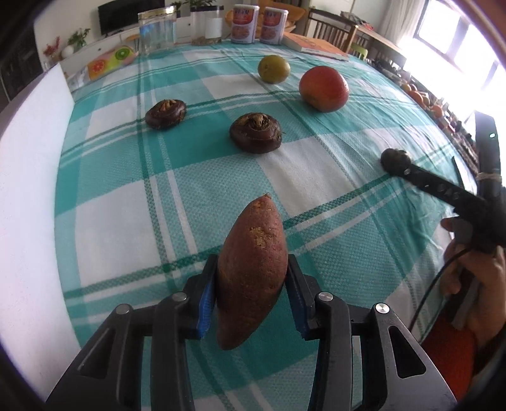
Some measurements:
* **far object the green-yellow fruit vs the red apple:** green-yellow fruit
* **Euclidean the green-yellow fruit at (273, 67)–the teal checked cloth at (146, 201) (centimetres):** 24.7
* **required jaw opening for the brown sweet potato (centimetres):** 3.4
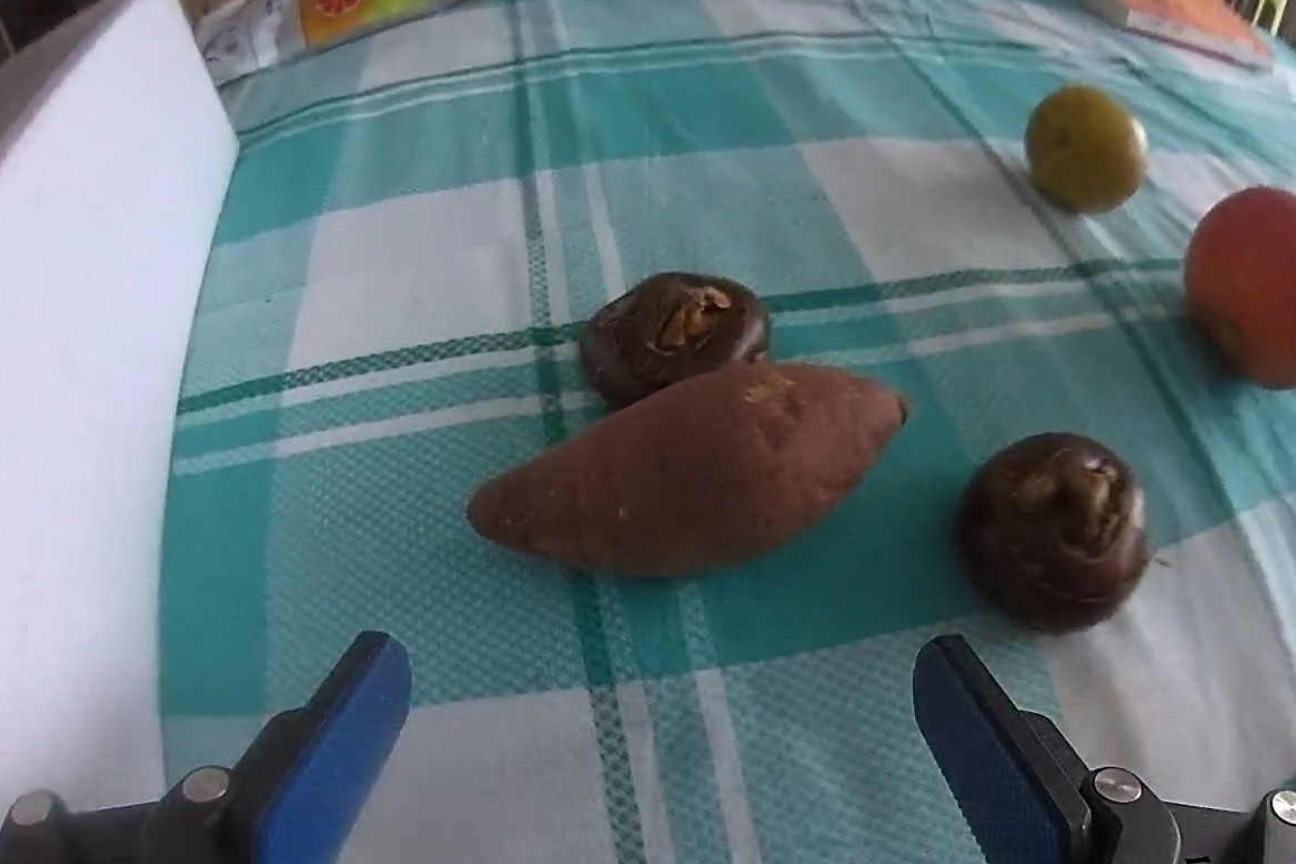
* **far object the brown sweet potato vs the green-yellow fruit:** green-yellow fruit
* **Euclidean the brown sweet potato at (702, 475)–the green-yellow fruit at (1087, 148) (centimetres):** 19.1
